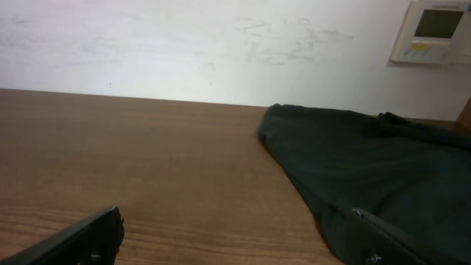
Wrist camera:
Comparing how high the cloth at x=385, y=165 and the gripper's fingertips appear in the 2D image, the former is higher.
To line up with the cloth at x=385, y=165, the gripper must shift right.
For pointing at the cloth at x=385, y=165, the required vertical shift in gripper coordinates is down.
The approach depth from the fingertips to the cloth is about 9.7 inches.
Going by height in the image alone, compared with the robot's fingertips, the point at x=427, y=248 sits lower.
